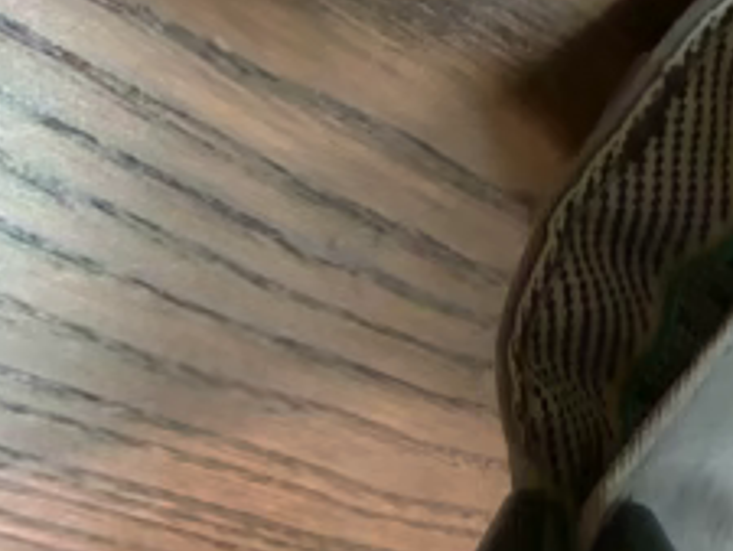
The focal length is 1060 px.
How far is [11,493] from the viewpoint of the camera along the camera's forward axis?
0.466 ft

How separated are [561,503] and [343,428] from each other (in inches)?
1.97

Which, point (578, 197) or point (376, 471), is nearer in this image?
point (578, 197)

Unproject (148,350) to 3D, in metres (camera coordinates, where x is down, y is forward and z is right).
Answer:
(0.008, 0.131, -0.024)

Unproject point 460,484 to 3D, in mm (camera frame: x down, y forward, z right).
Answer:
(29, 153, 14)

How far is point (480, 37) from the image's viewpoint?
0.110 m

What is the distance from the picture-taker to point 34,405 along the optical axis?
5.27 inches

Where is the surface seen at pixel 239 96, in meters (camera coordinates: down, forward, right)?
(-0.018, 0.111, -0.012)

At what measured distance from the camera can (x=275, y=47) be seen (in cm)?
10.8

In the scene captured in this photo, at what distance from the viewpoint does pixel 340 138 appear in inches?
4.56

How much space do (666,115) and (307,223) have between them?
4.2 centimetres

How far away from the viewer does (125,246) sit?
4.78 inches

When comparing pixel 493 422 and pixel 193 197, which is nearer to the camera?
pixel 193 197

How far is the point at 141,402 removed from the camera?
13.6 cm

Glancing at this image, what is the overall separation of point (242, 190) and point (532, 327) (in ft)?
0.113

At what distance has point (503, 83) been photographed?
113mm

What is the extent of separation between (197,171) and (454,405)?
4.8cm

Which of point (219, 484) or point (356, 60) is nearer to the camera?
point (356, 60)

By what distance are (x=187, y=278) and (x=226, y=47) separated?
2.9cm

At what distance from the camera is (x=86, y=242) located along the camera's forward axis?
12.0 centimetres

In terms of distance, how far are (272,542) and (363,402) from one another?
0.028 metres
